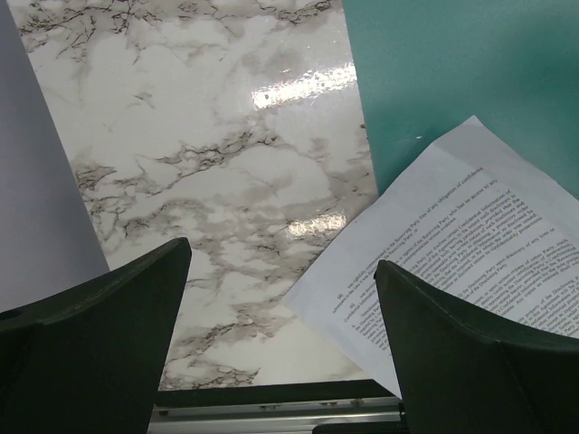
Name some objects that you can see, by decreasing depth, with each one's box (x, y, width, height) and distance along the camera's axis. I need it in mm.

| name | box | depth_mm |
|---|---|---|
| gray flat panel | [0, 0, 109, 311] | 315 |
| white printed paper | [283, 117, 296, 280] | 261 |
| green mat | [345, 0, 234, 197] | 236 |

